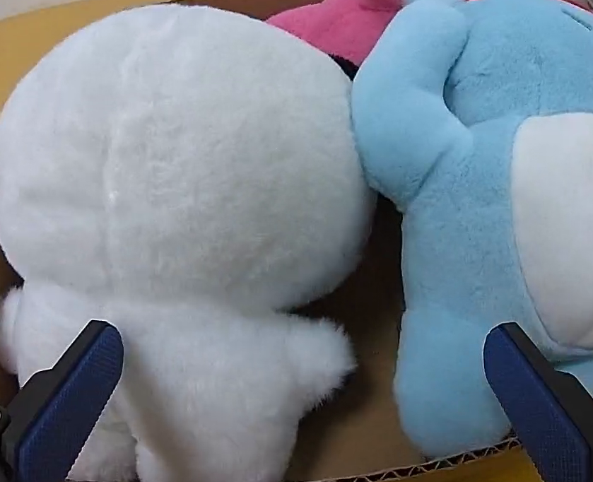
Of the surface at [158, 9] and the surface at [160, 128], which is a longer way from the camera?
surface at [158, 9]

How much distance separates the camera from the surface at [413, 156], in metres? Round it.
0.13

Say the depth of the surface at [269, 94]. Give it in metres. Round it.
0.12

